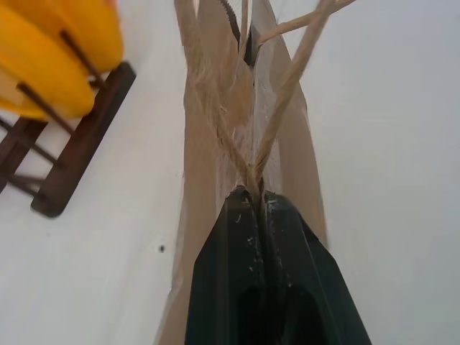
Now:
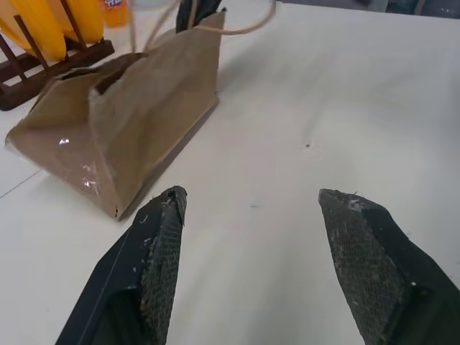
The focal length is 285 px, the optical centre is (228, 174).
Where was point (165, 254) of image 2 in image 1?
on the gripper
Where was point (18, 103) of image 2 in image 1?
[65, 201]
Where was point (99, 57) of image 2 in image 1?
[125, 90]
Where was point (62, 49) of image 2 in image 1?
[89, 102]
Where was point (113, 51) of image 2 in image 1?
[134, 75]
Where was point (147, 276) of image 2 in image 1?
on the gripper
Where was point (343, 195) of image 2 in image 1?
on the gripper
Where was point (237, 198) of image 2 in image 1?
out of view
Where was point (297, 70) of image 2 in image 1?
[422, 41]
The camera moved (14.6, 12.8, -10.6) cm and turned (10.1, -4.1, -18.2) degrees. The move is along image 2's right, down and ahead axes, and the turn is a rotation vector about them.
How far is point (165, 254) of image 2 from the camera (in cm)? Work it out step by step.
Same point in image 1: it moves with the camera, so can't triangulate
Estimated depth ≈ 7.5 cm
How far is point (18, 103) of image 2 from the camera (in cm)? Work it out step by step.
Same point in image 1: (65, 201)
Lens distortion: small
Without the rotation = (65, 201) rotated by (-10.1, 4.1, 18.2) degrees = (80, 201)
Shift in y = 201 − 103 = 98 px
Pixels from centre = 201 − 174 = 27 px
Depth = (focal length × move down − pixels from centre × move ahead) / shift = (285 × 12.8 − 27 × (-10.6)) / 98 = (3648 − (-286.2)) / 98 = 3934.2 / 98 = 40.1 cm
